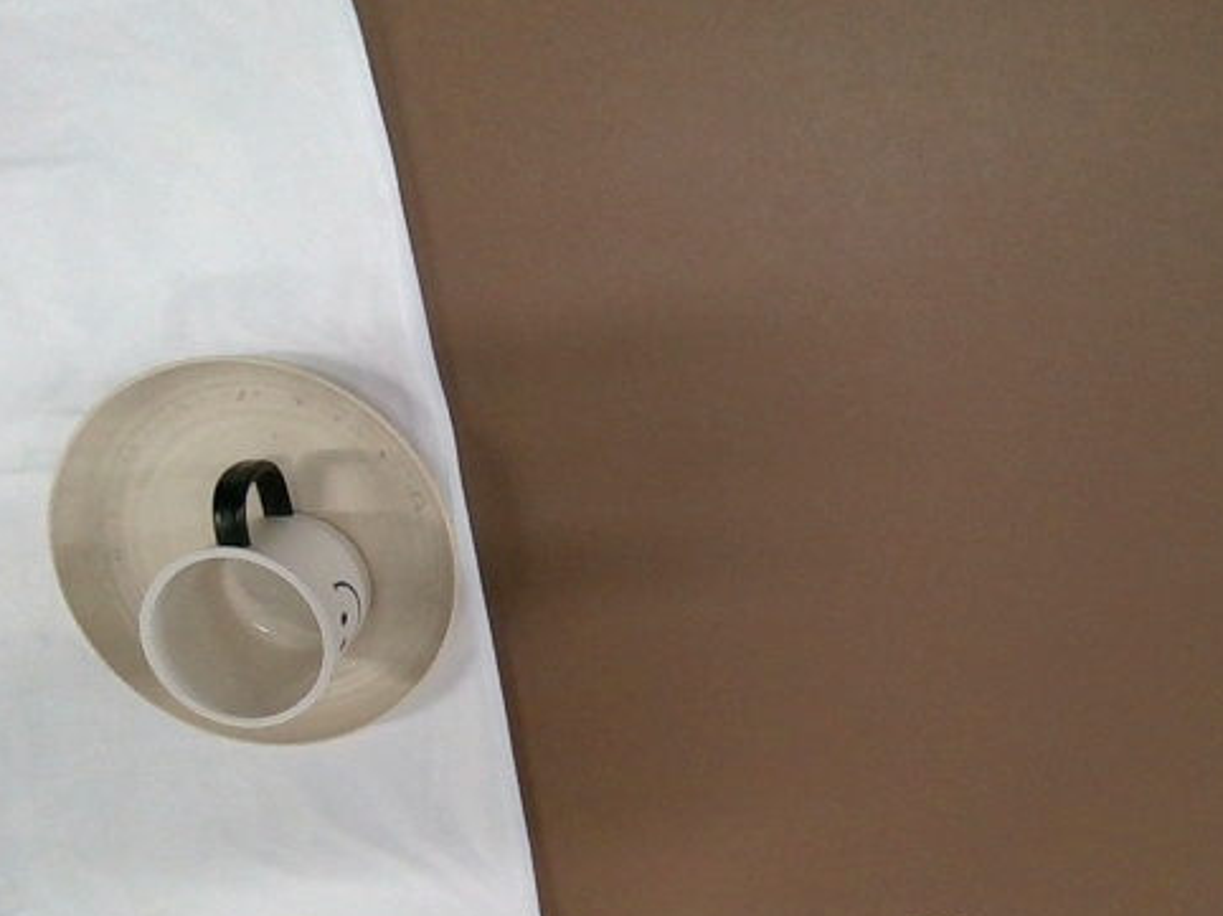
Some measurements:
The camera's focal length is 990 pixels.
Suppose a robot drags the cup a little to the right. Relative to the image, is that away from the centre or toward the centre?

toward the centre

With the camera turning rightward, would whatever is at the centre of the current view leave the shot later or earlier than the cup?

later

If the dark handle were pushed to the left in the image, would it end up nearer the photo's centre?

no

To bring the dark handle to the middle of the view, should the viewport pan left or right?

left

